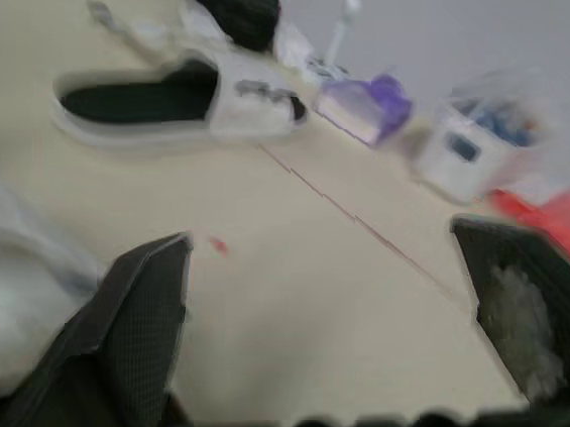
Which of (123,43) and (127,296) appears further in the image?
(123,43)

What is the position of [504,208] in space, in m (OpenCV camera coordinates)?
(0.262, -0.005, 0.465)

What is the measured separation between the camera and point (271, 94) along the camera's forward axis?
0.380 meters

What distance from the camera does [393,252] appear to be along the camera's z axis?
34.4cm

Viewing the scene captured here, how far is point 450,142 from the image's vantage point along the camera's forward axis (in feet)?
1.386

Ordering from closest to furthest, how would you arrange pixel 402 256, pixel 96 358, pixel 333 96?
1. pixel 96 358
2. pixel 402 256
3. pixel 333 96

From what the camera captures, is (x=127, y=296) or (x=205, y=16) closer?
(x=127, y=296)

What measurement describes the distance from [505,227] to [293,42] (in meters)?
0.599

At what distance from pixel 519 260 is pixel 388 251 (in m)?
0.275

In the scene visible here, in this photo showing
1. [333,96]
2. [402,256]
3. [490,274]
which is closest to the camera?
[490,274]

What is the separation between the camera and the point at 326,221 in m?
0.340

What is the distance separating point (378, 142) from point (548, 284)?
1.490 ft

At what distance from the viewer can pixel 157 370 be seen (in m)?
0.076

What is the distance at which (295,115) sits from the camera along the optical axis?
0.422 meters

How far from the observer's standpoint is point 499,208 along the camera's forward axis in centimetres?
46.7

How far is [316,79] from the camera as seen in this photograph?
0.597 meters

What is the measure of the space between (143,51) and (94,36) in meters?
0.050

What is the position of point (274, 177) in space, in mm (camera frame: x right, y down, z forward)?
(-9, -32, 358)

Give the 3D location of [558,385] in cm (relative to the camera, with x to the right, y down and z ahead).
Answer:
(4.4, 2.8, 6.2)

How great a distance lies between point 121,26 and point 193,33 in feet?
0.311

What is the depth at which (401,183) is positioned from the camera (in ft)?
1.522

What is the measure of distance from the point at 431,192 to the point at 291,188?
0.202 metres

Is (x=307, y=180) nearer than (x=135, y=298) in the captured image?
No
